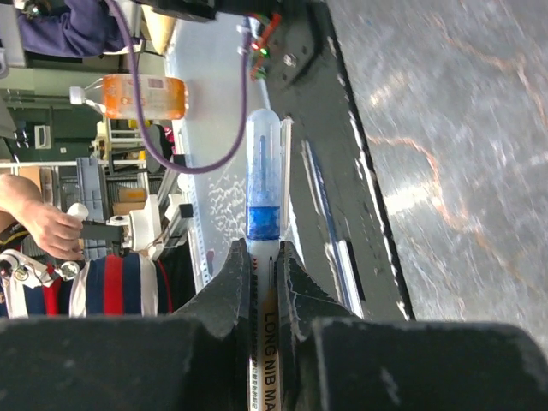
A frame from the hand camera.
depth at the surface at [534, 221] - 17.3 cm
depth reading for the surface at [408, 59] - 23.3 cm
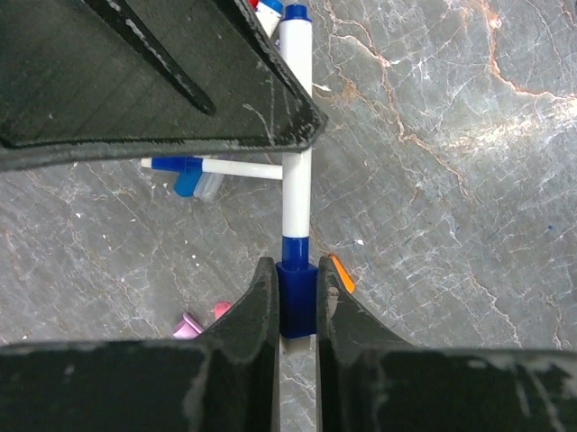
depth at the surface at [276, 118] - 10.5 cm
depth reading for the surface at [427, 274] - 28.2 cm
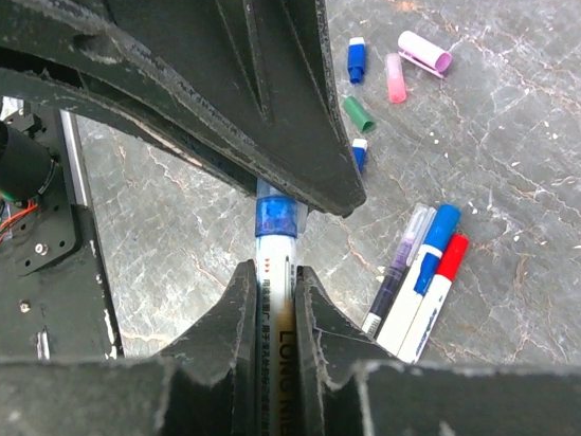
depth at the surface at [184, 89] - 10.2 cm
depth reading for the surface at [92, 140] - 45.3 cm
